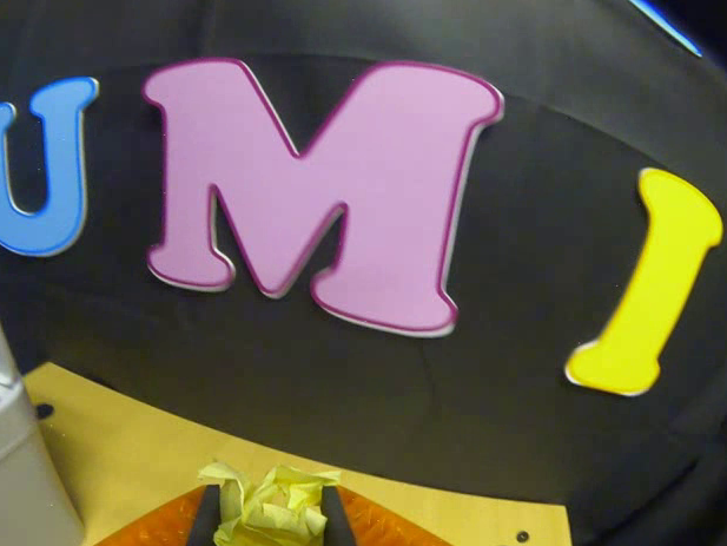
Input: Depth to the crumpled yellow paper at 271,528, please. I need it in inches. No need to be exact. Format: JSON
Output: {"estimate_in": 4}
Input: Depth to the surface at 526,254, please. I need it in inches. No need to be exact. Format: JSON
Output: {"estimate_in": 13}
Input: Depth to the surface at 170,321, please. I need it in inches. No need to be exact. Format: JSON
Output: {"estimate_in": 17}
